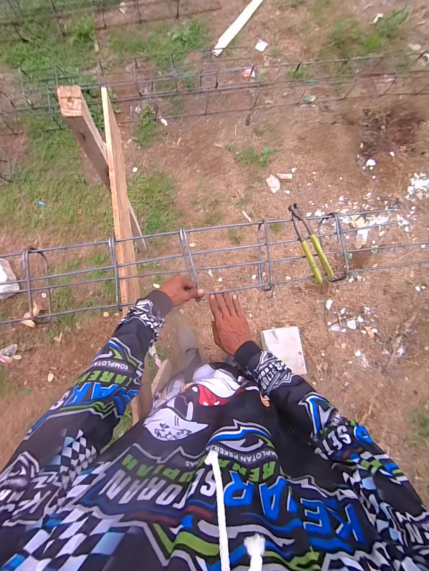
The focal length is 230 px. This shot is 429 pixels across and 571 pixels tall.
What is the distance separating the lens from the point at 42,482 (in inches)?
9.33

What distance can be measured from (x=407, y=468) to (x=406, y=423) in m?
0.22

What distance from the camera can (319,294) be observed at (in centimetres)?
143.4

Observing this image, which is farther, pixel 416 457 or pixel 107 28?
pixel 107 28

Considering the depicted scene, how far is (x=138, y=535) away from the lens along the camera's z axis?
176 millimetres

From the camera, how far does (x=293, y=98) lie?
148.5cm

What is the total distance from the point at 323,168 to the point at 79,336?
1.77 meters

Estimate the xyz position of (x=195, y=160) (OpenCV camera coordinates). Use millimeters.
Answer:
(-118, -783, 1458)

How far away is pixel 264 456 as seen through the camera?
0.25 metres

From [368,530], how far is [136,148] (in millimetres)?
1749

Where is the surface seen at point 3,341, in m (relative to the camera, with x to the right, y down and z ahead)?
(-1.172, 0.313, 1.294)

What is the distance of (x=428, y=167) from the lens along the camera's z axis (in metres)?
1.46

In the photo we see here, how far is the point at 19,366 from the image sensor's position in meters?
1.30

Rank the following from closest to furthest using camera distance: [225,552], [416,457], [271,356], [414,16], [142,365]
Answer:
[225,552] → [142,365] → [271,356] → [416,457] → [414,16]

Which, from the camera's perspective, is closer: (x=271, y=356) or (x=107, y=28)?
(x=271, y=356)

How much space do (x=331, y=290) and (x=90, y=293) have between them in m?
1.45

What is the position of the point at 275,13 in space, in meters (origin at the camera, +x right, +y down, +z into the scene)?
(0.405, -1.806, 1.546)

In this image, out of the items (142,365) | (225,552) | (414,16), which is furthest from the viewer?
(414,16)

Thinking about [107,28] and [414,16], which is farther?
[414,16]

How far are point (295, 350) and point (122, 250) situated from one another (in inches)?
41.62

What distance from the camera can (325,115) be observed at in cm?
147.4

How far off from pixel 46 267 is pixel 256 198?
1.32 m

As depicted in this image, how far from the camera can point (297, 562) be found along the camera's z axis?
0.17 m
